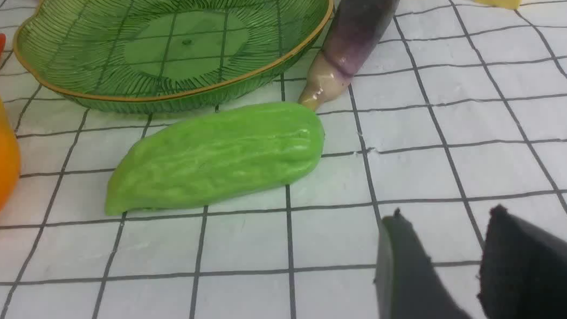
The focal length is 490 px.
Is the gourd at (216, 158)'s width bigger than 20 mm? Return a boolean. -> True
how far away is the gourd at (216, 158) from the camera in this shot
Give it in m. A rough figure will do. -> 0.26 m
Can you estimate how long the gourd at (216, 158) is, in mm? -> 123 mm
